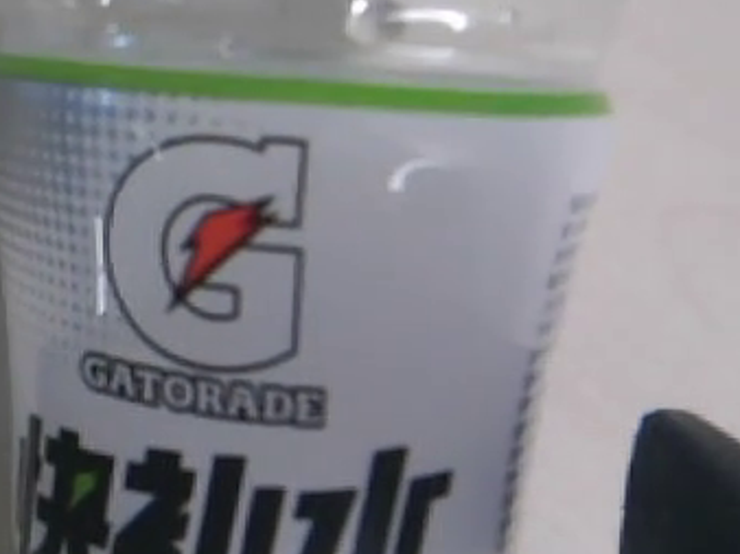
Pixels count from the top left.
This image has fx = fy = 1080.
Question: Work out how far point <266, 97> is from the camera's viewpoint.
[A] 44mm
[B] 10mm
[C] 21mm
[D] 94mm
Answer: D

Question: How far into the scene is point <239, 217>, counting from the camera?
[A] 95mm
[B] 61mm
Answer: A

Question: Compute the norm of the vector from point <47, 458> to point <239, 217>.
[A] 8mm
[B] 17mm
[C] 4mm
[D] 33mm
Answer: D

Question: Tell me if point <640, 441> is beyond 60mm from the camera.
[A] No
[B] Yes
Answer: B

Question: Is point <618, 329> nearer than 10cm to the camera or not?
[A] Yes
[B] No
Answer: B

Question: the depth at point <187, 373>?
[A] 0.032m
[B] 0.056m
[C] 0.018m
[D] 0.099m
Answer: D

